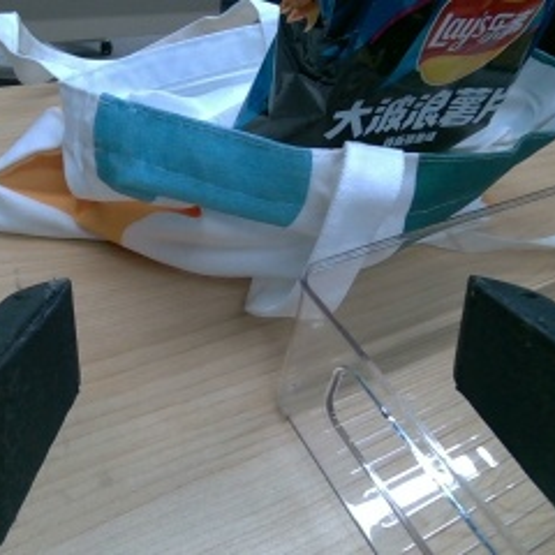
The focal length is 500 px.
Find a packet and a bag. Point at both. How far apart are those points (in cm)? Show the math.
Packet: at (389, 72), depth ≈ 21.2 cm
Bag: at (130, 169), depth ≈ 20.7 cm
Gap in the image plane ≈ 11.7 cm
Depth gap = 21.2 - 20.7 = 0.5 cm
Distance = √(gap in the image plane² + depth gap²) = √(11.7² + 0.5²) = 11.7 cm
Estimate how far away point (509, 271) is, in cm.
31.5
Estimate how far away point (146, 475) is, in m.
0.204
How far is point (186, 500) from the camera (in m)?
0.198
